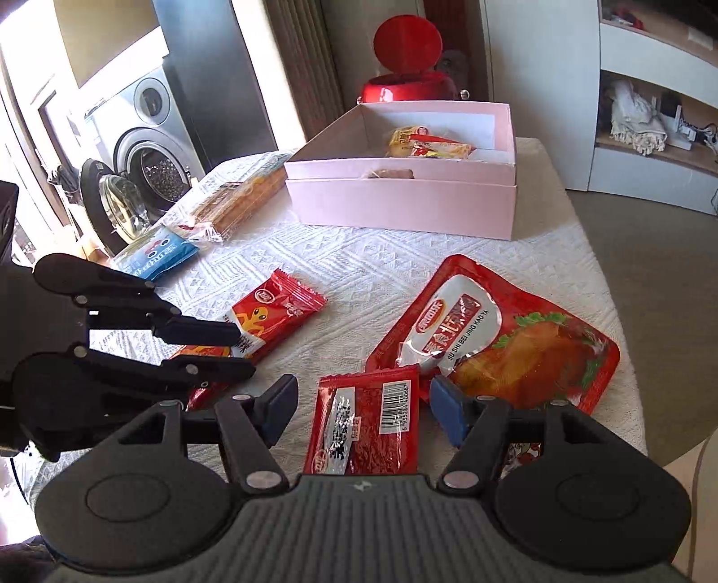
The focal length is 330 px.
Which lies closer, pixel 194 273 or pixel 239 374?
pixel 239 374

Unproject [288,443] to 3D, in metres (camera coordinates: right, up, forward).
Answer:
(-0.041, -0.079, 0.174)

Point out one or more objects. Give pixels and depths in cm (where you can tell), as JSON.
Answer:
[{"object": "large red pouch", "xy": [498, 332]}, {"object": "small red packet", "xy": [366, 426], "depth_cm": 11.3}]

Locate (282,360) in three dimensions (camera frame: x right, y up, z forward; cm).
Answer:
(-5.3, -3.9, 21.6)

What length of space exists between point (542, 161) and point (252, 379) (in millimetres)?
394

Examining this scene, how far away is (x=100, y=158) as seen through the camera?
1.05m

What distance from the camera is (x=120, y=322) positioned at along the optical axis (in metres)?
0.16

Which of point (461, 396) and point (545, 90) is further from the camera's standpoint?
point (545, 90)

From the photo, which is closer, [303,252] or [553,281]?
[553,281]

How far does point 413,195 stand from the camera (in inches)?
10.10

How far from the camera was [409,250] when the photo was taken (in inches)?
10.60

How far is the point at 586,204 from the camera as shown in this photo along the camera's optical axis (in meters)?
1.13

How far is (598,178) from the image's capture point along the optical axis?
1.10 metres

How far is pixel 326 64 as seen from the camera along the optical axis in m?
0.84

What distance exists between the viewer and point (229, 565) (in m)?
0.03

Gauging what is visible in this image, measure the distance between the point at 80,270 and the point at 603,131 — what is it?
1.63 m

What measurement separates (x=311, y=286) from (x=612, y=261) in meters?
1.13

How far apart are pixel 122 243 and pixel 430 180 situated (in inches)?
45.51
